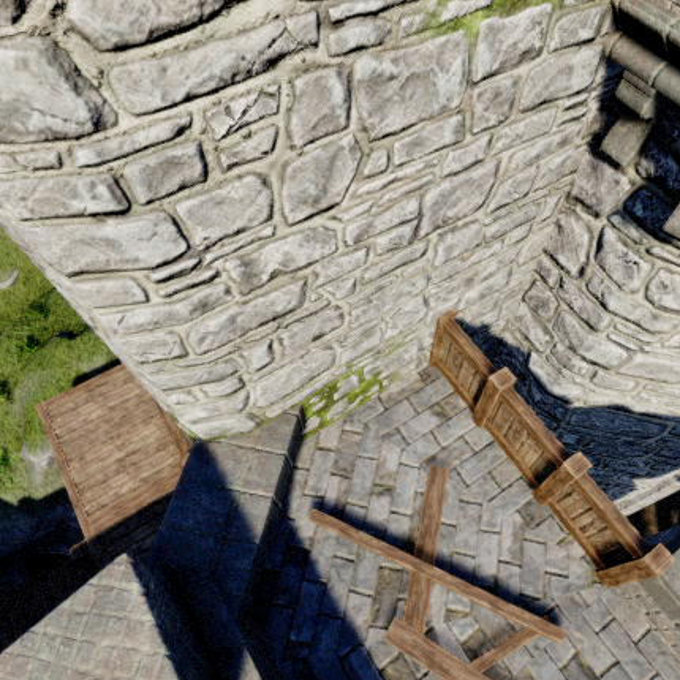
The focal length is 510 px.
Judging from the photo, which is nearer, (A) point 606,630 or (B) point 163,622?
(B) point 163,622

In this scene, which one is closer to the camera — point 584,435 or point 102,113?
point 102,113

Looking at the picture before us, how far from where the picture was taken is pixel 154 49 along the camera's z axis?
2267 millimetres

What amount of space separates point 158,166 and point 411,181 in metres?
1.85

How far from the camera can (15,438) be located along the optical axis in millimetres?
13022

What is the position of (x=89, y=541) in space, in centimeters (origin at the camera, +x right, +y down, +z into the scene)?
(-449, 369, 993)

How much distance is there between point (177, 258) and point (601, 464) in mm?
8723

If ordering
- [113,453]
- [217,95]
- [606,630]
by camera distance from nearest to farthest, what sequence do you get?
1. [217,95]
2. [606,630]
3. [113,453]

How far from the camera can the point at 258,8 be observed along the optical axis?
7.66 ft

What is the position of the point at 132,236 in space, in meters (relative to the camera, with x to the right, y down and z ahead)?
(-1.10, -0.56, 2.93)

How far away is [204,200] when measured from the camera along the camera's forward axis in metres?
2.98

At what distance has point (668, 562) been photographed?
4.40 metres

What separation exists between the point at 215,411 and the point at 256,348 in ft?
3.12

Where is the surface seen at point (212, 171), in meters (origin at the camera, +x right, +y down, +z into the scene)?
(-0.67, -0.91, 2.86)

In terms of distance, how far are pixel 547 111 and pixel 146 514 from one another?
9634 millimetres

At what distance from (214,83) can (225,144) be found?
13.2 inches

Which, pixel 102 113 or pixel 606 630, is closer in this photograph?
pixel 102 113

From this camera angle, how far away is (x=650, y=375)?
6.15m

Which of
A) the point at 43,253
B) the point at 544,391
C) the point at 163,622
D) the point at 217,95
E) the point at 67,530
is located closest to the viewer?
the point at 217,95

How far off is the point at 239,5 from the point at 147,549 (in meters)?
9.69

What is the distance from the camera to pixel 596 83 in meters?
4.07

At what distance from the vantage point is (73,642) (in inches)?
157

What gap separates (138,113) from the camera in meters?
2.44
